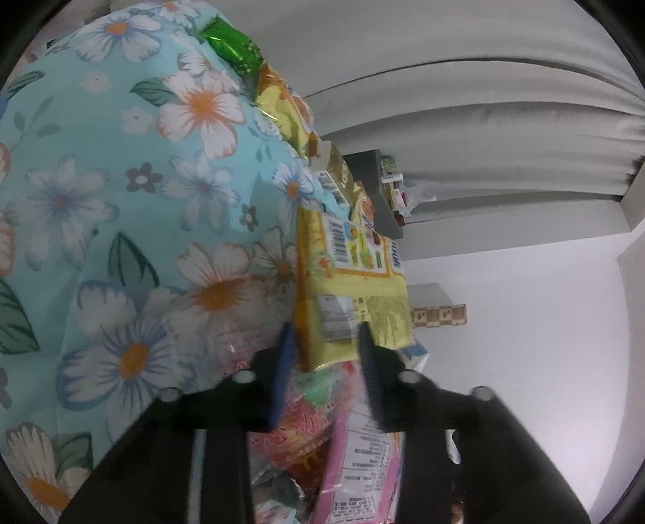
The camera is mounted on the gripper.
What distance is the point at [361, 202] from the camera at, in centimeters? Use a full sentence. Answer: The point at [361, 202] appears at a camera distance of 37.9 centimeters.
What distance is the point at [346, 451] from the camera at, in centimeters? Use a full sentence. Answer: The point at [346, 451] appears at a camera distance of 11.5 centimeters.
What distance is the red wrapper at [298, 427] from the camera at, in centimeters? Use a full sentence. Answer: The red wrapper at [298, 427] appears at a camera distance of 11.1 centimeters.
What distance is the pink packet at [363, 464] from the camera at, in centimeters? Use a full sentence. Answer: The pink packet at [363, 464] appears at a camera distance of 11.8 centimeters.
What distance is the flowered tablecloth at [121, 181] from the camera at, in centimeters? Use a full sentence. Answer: The flowered tablecloth at [121, 181] appears at a camera distance of 7.2 centimeters.
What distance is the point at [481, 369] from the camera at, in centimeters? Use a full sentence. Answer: The point at [481, 369] appears at a camera distance of 152.7 centimeters.
